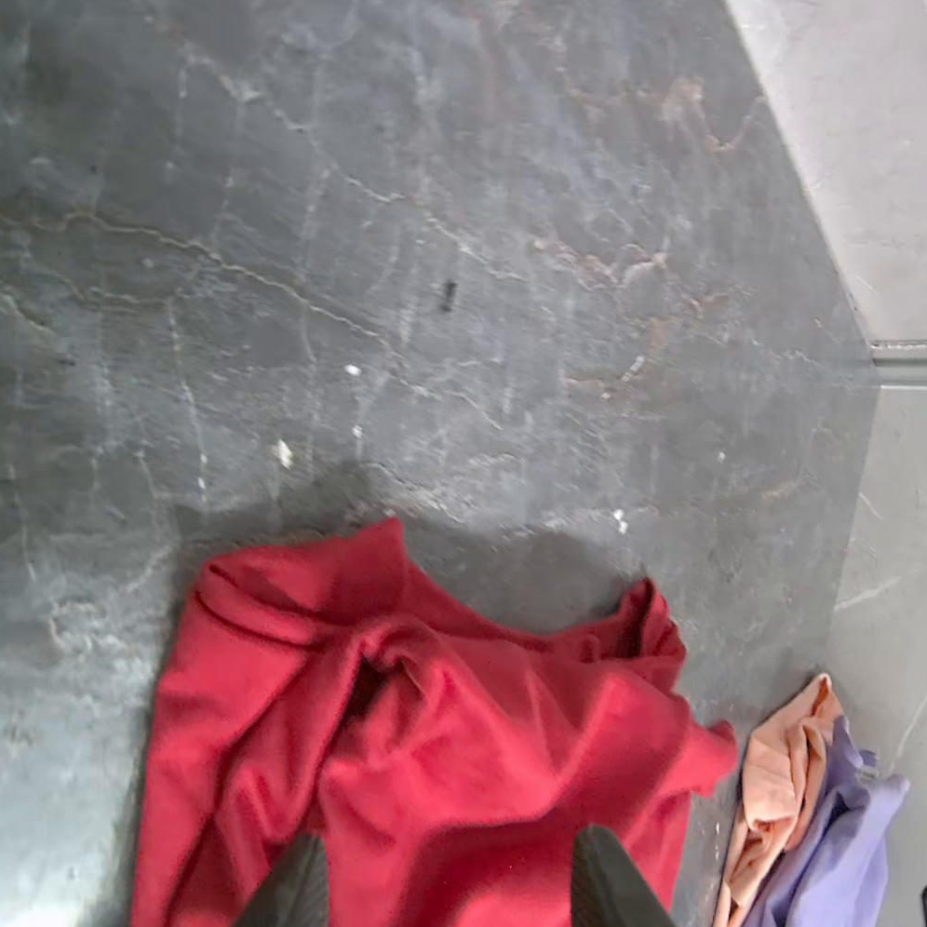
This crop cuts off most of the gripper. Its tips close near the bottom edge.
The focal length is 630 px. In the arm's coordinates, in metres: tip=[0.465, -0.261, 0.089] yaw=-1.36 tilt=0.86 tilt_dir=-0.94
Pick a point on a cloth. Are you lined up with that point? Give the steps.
Cloth: pixel (393, 725)
Where the gripper would land if lowered vertically: (254, 749)
Offset right in the picture ≈ 0.021 m
Offset up in the picture ≈ 0.004 m
Picture right, in the arm's axes = (cos(yaw), sin(yaw)) = (cos(-1.36), sin(-1.36)) = (0.209, -0.978)
Picture up, in the arm's axes = (-sin(yaw), cos(yaw)) = (0.978, 0.209)
Move = offset right × picture right + offset up × picture up = 0.021 × (0.209, -0.978) + 0.004 × (0.978, 0.209) = (0.008, -0.020) m
New position = tip + move = (0.465, -0.261) + (0.008, -0.020) = (0.473, -0.281) m
Length of the move = √(0.008² + (-0.020)²) = 0.022 m
Lined up (within 0.02 m)? 0.022 ≥ 0.02, so no
